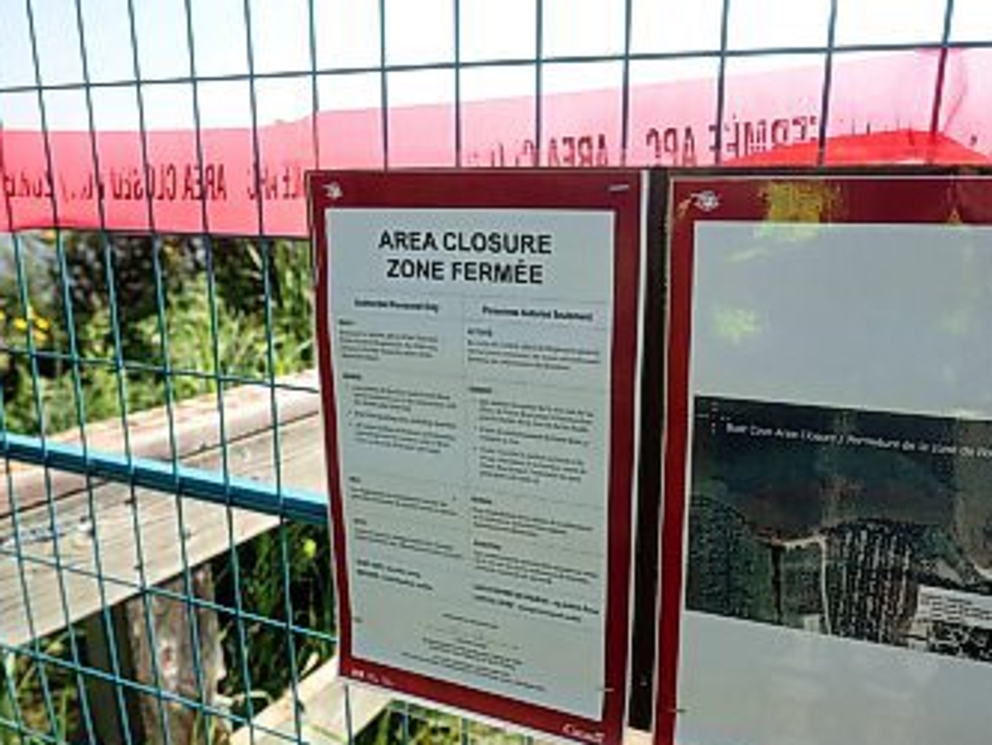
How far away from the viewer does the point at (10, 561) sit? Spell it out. One hundred twenty-six centimetres
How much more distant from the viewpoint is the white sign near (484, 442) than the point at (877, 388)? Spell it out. Thirteen centimetres
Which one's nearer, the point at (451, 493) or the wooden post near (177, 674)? The point at (451, 493)
